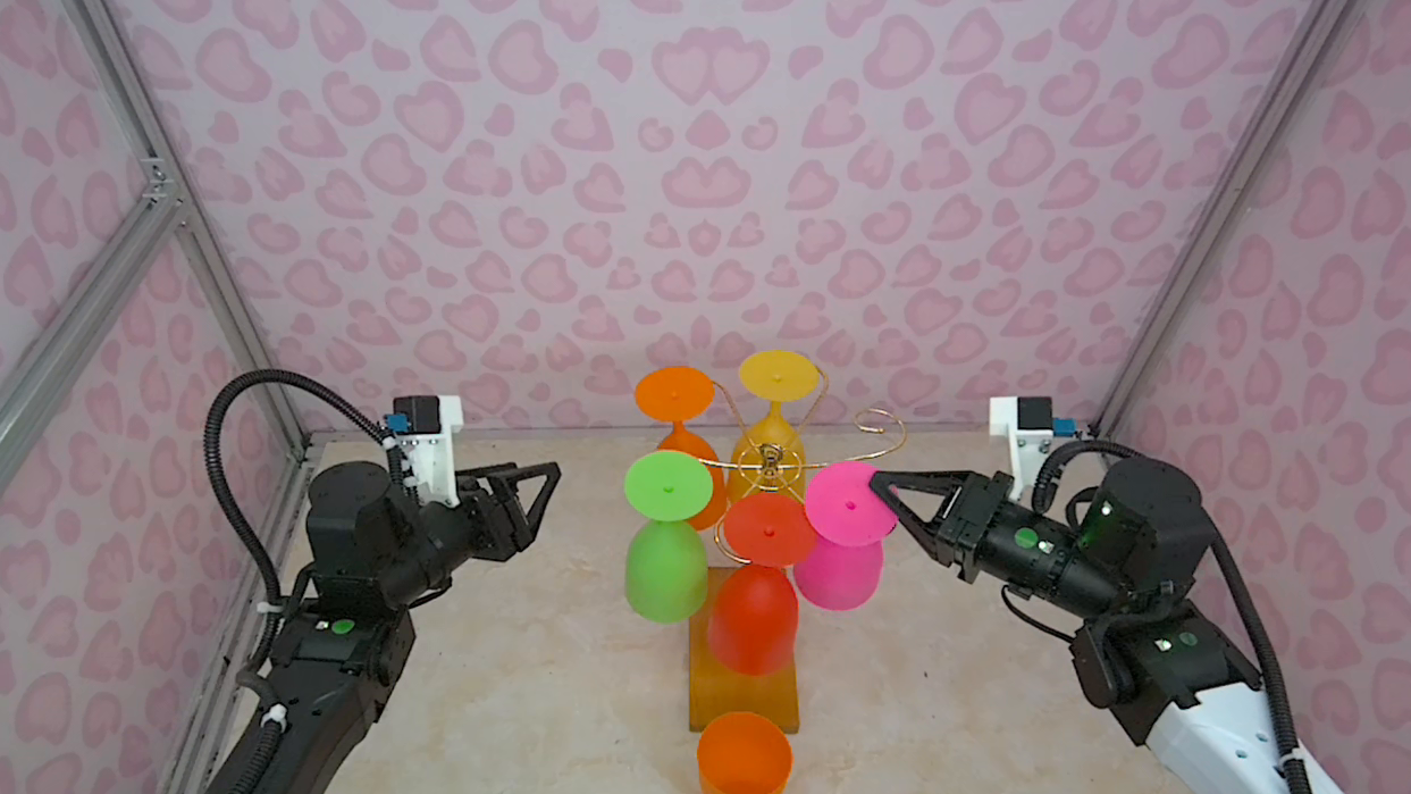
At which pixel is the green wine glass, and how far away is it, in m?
(663, 553), 0.771 m
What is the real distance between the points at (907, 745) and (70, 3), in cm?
110.8
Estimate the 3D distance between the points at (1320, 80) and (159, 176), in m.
1.212
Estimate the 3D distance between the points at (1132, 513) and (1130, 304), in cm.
70.9
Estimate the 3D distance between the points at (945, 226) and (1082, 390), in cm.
37.5
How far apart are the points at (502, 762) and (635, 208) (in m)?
0.649
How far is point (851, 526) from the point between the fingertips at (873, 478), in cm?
4.7
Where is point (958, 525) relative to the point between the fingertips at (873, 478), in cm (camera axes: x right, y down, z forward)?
4.1, 3.6, -8.0
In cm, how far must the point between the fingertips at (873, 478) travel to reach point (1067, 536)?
15.0
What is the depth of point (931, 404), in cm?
123.9
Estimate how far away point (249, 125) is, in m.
0.917
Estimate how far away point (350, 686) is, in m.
0.552
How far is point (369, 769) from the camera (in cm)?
91.7
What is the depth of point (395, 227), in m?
1.015
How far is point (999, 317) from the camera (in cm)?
112.5
